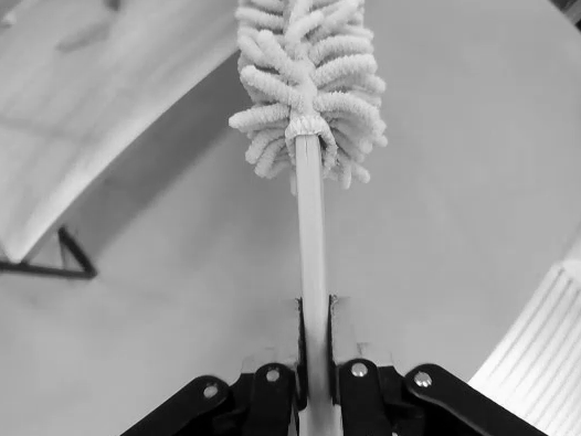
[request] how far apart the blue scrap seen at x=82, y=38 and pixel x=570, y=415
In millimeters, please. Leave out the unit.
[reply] 904
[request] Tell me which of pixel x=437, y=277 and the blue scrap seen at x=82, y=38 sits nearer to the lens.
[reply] blue scrap seen at x=82, y=38
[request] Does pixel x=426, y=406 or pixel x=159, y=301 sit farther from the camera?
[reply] pixel x=159, y=301
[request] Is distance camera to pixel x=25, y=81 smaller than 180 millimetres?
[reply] no
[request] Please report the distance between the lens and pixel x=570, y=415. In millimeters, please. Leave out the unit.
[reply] 545
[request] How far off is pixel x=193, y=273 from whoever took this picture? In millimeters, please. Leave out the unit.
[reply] 418
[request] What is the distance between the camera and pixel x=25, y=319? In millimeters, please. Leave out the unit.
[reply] 393
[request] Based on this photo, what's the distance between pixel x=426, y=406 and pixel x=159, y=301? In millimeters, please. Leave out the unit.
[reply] 366
